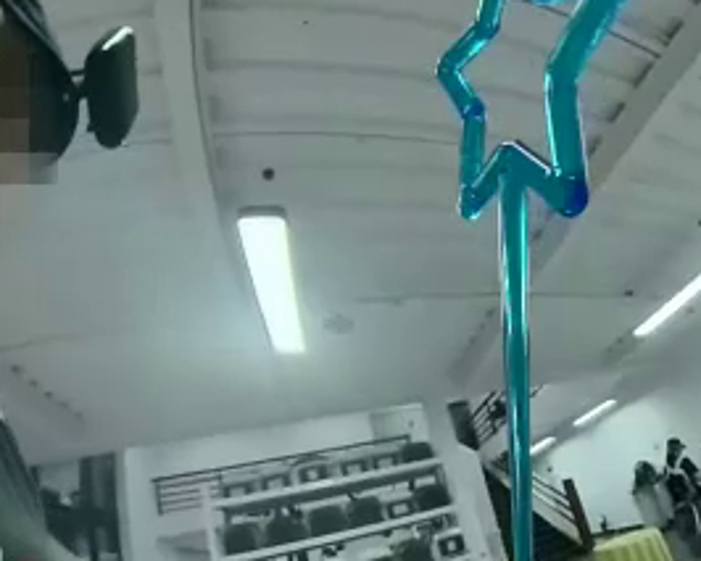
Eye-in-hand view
Point (438, 412) sits 3.9m from the camera.
The depth of point (504, 93) is 1.8m.
Relative to the camera, point (235, 504) sits at a depth of 3.1m.
Looking through the camera, point (364, 51) is about 1.7m away.
